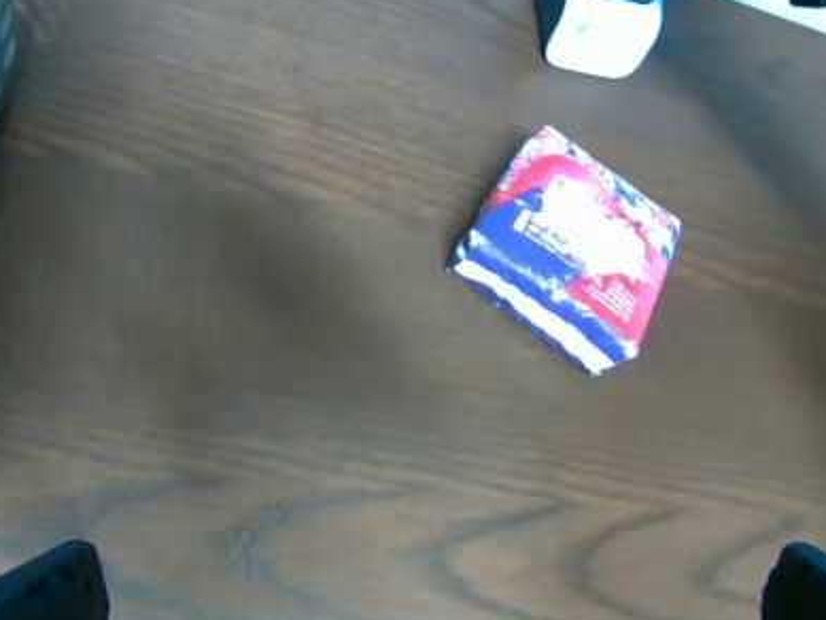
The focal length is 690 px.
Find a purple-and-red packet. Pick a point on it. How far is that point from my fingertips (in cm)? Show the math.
Where the fingertips would meet: pixel (425, 580), depth ≈ 9.5 cm
Purple-and-red packet: pixel (568, 243), depth ≈ 46.4 cm
Ahead = object depth - fingertip depth = 46.4 - 9.5 = 36.9 cm
Right of the fingertips ≈ 9.2 cm
Down from the fingertips ≈ -9.7 cm
Total distance = sqrt(ahead^2 + right^2 + down^2) = sqrt(36.9^2 + 9.2^2 + (-9.7)^2) = 39.2 cm
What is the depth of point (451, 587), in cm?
40.5
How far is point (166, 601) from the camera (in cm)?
35.0
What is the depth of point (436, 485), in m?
0.422
